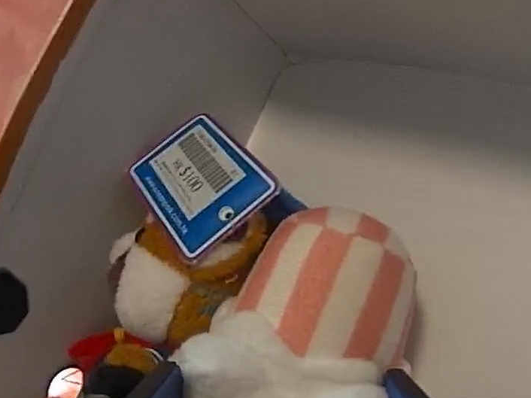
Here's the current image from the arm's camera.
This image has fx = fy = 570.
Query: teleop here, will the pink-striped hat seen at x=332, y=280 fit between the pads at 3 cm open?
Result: No
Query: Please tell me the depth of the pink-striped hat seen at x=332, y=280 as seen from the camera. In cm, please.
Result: 15
